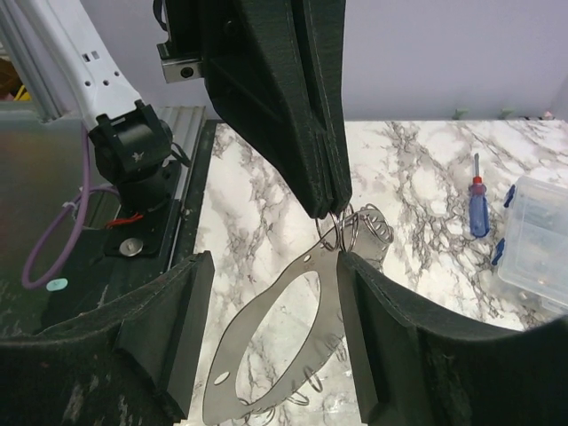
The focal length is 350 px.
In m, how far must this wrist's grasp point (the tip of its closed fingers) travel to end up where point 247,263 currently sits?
0.298

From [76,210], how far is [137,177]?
0.440 feet

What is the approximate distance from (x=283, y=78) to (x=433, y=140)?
0.598m

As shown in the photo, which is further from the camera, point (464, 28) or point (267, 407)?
point (464, 28)

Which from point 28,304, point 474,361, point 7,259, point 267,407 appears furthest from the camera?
point 7,259

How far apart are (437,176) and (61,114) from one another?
2.379ft

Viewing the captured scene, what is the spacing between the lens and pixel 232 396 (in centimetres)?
32.9

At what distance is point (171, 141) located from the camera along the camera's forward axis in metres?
0.444

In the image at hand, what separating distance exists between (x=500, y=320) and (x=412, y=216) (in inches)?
6.90

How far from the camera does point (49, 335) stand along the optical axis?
66mm

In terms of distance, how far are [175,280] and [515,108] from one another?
87.5 cm

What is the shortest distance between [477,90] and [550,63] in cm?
14.1

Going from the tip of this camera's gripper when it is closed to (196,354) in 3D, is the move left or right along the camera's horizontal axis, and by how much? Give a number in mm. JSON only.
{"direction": "left", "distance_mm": 26}

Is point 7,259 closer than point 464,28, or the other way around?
point 7,259

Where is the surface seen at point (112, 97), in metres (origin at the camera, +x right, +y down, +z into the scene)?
(-0.197, -0.134, 0.389)

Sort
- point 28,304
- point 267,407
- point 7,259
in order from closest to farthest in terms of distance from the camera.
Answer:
1. point 267,407
2. point 28,304
3. point 7,259

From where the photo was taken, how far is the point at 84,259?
0.439 metres

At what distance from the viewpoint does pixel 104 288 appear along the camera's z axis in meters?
0.408

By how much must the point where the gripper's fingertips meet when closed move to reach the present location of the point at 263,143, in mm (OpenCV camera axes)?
(-4, -51, 1)

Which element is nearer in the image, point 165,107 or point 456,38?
point 456,38

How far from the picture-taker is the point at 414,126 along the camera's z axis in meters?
0.678

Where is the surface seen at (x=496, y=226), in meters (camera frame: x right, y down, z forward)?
(0.298, 0.016, 0.489)

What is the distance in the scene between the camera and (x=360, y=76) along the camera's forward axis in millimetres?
685

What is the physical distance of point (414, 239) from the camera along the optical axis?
47.1 centimetres

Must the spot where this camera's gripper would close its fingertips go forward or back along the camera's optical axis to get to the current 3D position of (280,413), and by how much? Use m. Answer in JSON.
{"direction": "forward", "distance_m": 0.169}

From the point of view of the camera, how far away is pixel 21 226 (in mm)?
479

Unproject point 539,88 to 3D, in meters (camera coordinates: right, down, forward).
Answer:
(0.531, -0.267, 0.722)
